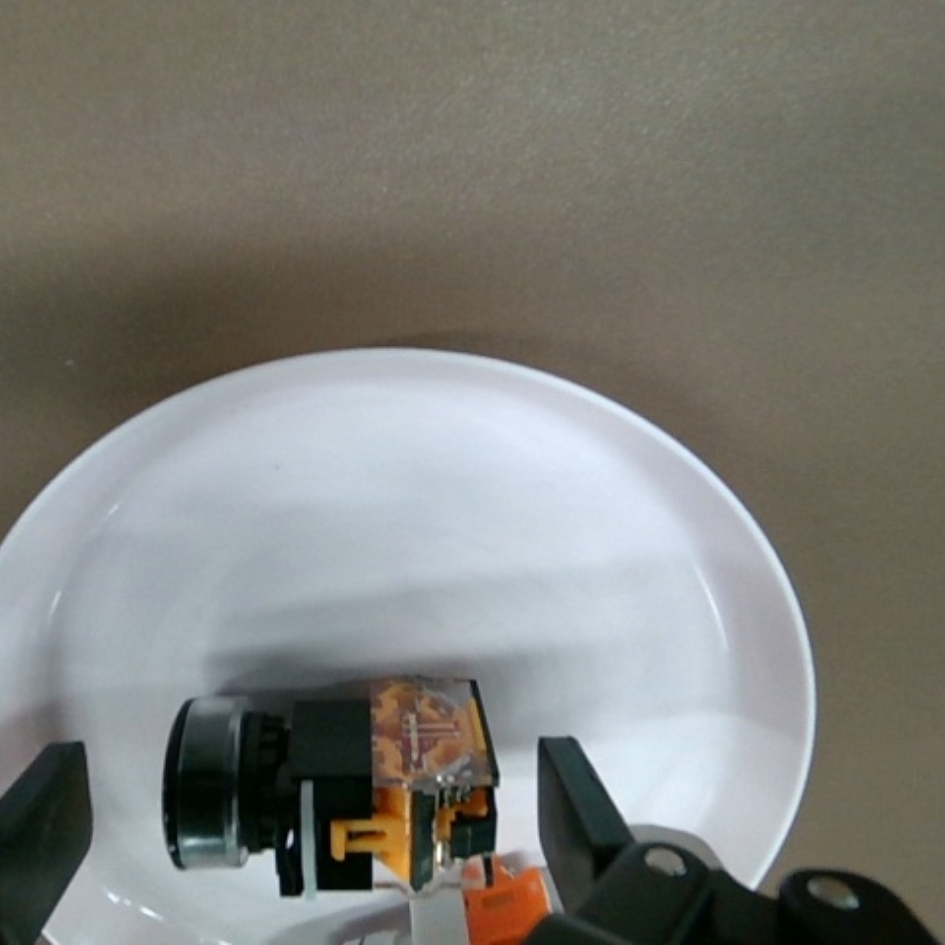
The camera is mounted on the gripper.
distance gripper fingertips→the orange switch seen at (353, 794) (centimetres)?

My estimate: 2.0 cm.

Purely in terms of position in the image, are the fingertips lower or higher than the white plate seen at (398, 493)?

The fingertips are lower in the image.

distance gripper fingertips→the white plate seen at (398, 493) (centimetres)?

My estimate: 5.9 cm.

